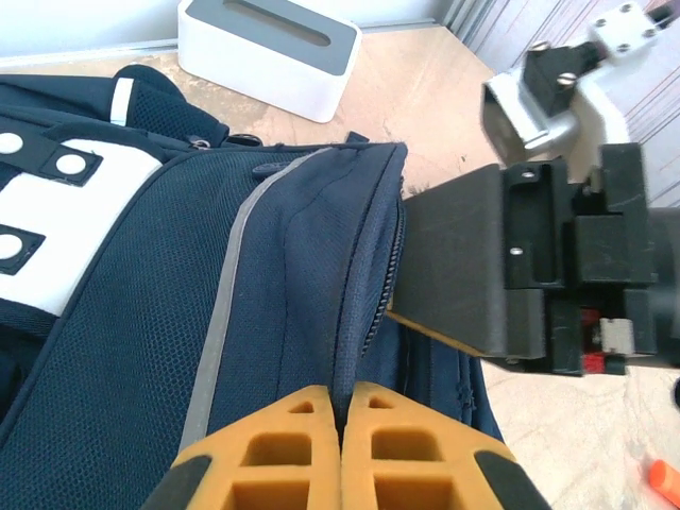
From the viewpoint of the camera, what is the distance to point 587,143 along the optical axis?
15.6 centimetres

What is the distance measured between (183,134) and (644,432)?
47.3 centimetres

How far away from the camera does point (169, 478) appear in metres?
0.058

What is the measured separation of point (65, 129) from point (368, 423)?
25.6cm

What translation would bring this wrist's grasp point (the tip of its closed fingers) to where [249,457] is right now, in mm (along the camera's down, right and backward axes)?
(-1, -15, 27)

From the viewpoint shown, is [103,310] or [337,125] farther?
[337,125]

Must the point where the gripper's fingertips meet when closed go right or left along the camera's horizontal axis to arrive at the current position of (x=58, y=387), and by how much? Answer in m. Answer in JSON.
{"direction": "left", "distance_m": 0.113}

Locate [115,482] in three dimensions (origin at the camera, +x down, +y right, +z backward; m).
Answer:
(0.086, -0.083, -0.153)

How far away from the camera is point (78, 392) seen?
6.58 inches

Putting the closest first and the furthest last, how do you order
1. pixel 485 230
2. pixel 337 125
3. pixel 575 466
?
pixel 485 230, pixel 575 466, pixel 337 125

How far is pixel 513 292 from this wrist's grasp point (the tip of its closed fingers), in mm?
62

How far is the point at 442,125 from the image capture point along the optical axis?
53.6cm

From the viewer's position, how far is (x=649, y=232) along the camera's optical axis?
0.355 ft

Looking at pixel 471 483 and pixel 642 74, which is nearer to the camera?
pixel 471 483

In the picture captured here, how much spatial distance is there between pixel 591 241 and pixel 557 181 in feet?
0.078

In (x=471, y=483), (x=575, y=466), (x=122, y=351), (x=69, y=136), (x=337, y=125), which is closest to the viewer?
(x=471, y=483)

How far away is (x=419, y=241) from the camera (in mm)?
133

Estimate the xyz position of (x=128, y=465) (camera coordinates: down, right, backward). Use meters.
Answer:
(0.081, -0.079, -0.155)

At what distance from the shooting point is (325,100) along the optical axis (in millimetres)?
437

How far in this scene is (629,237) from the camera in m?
0.109

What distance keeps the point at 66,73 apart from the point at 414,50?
46.3 centimetres

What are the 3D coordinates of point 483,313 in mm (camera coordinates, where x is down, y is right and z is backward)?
(18, 42, -118)

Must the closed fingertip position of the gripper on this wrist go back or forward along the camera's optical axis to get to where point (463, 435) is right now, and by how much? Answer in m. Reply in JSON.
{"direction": "back", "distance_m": 0.026}

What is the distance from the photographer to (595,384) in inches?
15.14

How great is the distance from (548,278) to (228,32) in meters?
0.391

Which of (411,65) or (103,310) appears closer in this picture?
(103,310)

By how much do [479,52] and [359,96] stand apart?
14.33 inches
